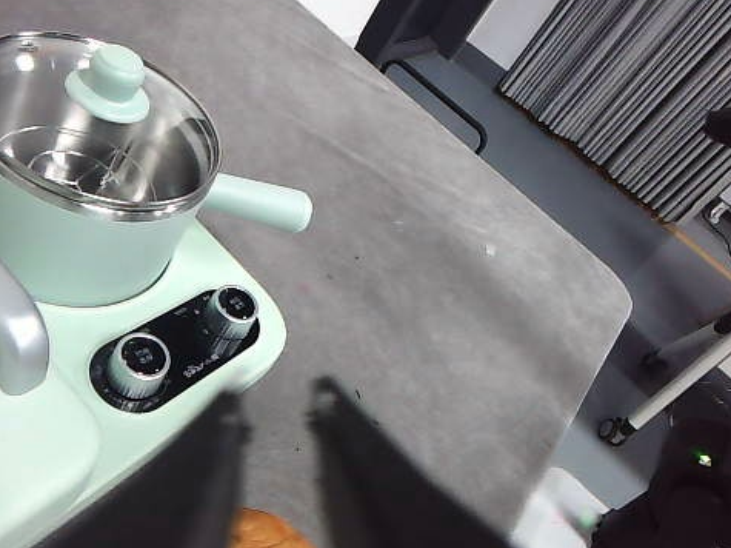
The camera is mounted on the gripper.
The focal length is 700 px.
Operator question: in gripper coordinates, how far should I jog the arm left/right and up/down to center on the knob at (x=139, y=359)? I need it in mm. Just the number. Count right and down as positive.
[-81, 137]

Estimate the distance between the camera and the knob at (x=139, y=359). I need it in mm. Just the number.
401

